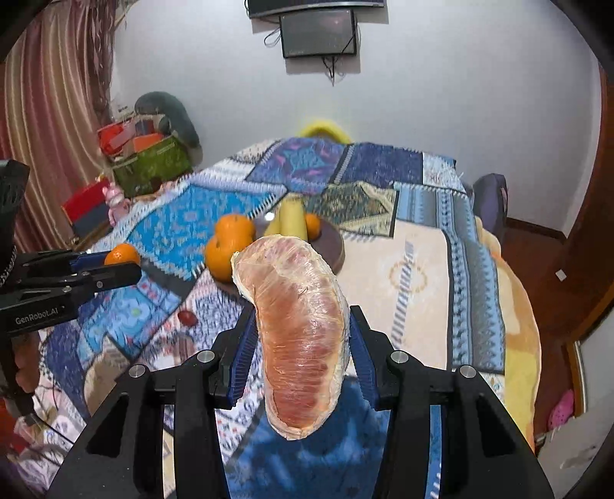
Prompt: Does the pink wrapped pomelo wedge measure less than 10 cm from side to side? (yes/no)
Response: yes

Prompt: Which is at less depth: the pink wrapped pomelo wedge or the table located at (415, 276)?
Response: pink wrapped pomelo wedge

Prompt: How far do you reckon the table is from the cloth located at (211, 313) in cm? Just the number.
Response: 26.4

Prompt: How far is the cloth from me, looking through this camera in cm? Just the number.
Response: 27.3

